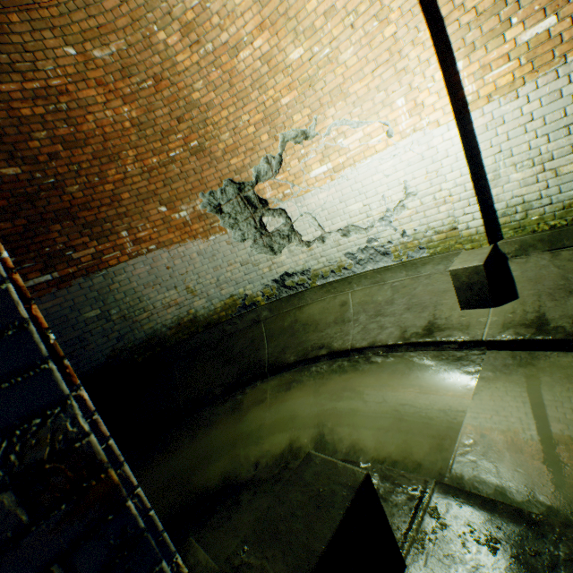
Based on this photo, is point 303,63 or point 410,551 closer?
point 410,551

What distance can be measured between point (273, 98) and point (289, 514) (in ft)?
15.8

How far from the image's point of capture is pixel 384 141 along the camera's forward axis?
13.1 feet

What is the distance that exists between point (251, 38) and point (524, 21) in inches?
117

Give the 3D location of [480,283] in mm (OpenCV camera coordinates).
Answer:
(2146, -35, 3172)

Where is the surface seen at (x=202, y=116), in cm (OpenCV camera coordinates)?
(-130, -263, 443)

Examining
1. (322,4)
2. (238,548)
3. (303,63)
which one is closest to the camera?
(238,548)

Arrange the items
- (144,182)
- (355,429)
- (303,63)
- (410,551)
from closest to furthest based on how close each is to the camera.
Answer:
(410,551)
(355,429)
(303,63)
(144,182)

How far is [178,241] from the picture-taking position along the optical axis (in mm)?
5105

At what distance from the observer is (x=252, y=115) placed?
4441 mm

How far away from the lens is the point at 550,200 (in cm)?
320

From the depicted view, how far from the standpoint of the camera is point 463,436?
6.69 ft

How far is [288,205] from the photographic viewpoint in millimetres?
4949

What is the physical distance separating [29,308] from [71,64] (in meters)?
4.29

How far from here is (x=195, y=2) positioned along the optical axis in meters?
3.33

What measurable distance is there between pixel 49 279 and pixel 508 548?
559cm

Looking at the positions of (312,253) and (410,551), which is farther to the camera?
(312,253)

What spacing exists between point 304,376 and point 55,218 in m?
4.34

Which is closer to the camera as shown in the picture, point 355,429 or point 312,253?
point 355,429

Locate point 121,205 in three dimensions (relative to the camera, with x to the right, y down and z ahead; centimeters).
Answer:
(-272, -133, 472)

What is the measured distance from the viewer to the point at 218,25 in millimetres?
3568

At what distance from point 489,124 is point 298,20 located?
2.60 metres

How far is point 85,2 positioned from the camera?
303 cm
